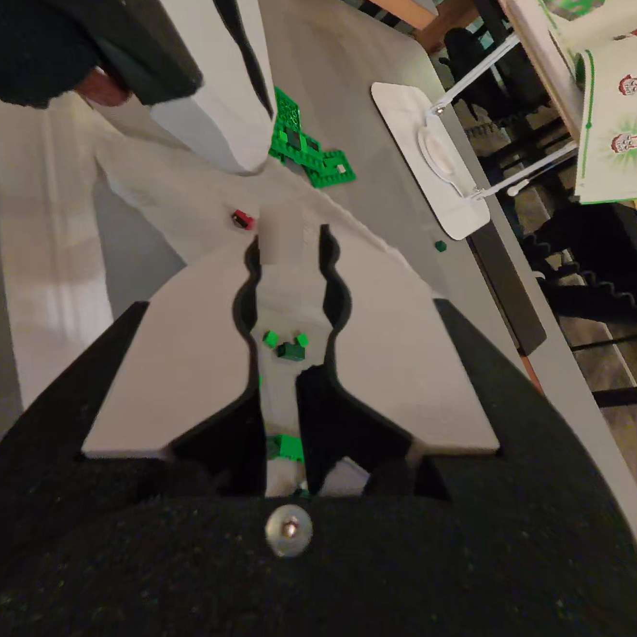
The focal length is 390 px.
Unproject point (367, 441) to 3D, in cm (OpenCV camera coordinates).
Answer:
(0.8, 2.1, 7.3)

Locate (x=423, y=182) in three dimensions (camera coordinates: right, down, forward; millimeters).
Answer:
(127, -169, 463)

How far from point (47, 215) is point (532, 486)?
0.22 m

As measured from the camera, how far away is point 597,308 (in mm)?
1804

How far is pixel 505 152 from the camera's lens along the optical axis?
1862mm

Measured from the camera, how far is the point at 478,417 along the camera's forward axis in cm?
7.3

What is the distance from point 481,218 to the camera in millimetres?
548

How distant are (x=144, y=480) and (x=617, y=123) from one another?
0.44 meters

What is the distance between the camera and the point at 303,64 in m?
0.37

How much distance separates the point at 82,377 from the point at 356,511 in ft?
0.18

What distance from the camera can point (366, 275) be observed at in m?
0.10

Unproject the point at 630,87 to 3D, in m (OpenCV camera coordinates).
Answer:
(0.264, -0.198, 0.320)

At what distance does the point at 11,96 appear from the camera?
0.219 ft

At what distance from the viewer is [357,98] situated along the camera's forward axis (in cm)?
42.7

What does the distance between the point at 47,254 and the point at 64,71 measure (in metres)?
0.14

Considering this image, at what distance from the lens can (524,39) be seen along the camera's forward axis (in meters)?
0.40

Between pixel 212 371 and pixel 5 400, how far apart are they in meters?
0.14

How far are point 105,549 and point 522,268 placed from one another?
649 millimetres
